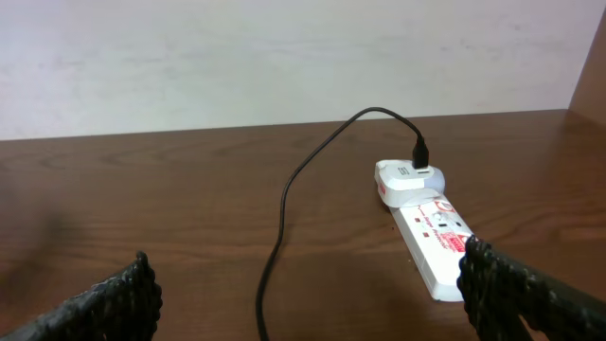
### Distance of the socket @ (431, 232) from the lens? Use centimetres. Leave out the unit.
30.0

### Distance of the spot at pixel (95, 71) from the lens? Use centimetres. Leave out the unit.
54.4

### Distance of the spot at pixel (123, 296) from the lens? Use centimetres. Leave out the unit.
7.7

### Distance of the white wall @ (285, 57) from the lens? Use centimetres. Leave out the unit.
54.5

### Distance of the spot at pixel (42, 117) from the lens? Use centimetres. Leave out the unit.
58.5

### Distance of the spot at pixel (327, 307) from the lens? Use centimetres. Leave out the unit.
26.7

